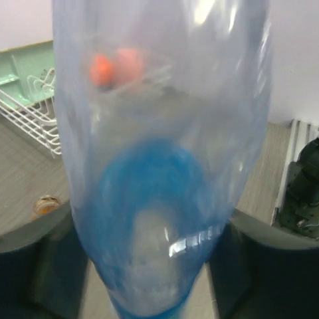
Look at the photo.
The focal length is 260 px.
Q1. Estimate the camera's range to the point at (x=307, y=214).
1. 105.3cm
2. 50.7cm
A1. 2

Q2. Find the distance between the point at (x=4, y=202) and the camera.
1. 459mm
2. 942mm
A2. 1

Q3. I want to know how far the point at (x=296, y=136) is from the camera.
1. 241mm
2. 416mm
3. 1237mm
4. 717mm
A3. 4

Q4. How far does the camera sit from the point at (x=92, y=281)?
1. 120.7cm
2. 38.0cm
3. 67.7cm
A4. 2

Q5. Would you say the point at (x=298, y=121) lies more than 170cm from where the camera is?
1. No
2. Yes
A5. 1

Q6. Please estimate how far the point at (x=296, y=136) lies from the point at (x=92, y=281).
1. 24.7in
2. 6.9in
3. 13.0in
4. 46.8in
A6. 1

